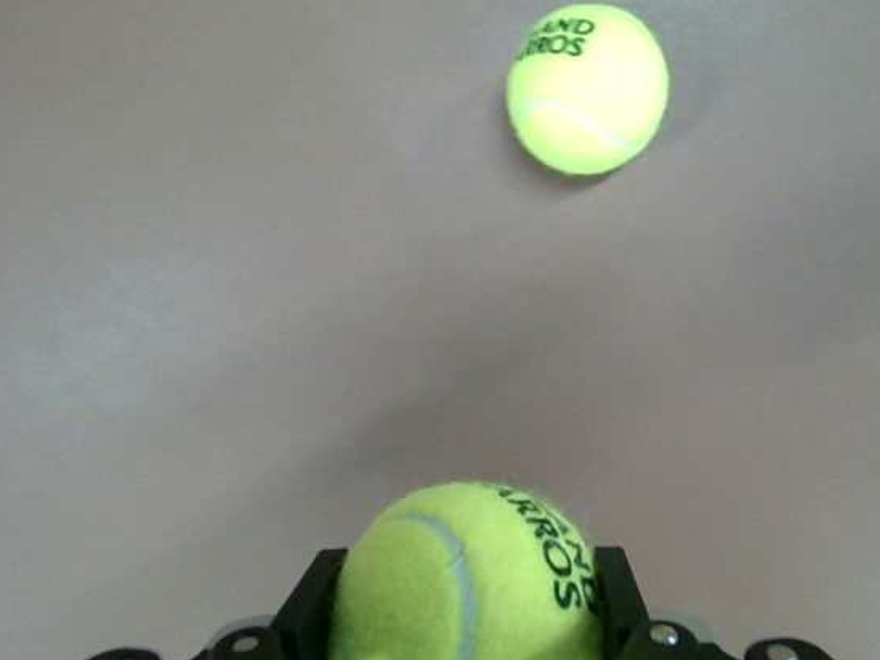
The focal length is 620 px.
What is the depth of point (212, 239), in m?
0.317
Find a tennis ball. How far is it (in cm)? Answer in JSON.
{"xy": [467, 620], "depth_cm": 12.3}
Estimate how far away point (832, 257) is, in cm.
30.8
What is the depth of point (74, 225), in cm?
31.8
